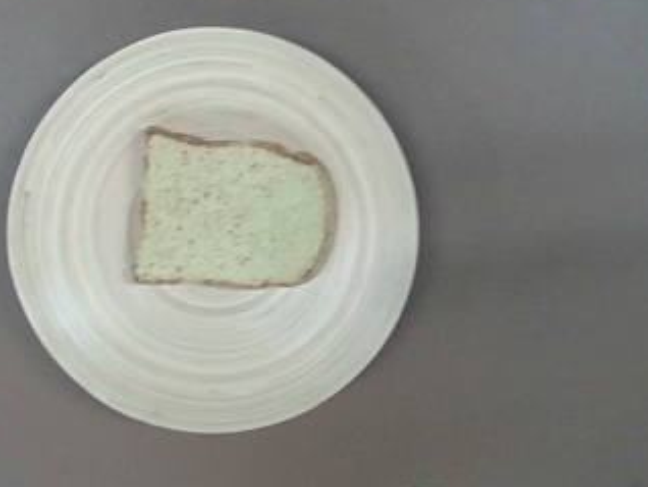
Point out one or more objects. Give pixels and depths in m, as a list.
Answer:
- toast [233,210]: 0.586 m
- plate [80,292]: 0.589 m

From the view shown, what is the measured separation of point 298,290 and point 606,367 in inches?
10.35

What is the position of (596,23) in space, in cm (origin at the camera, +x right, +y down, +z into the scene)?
(20.5, -16.8, 62.8)

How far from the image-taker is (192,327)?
24.08 inches

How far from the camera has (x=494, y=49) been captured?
24.51 inches

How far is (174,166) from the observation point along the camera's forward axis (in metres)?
0.575

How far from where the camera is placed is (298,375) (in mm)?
614

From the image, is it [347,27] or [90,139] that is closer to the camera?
[90,139]

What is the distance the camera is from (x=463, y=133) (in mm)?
631

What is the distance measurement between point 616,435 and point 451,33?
35.4 cm

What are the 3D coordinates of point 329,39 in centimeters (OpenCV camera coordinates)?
(0.2, -15.6, 60.9)

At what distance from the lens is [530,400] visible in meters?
0.668

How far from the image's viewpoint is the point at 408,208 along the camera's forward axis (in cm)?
59.5

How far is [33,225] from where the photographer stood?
56.7 centimetres

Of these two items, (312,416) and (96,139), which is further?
(312,416)

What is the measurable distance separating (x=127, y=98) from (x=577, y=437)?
1.487 ft

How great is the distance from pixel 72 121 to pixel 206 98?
10.0 cm

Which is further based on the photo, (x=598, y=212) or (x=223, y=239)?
(x=598, y=212)
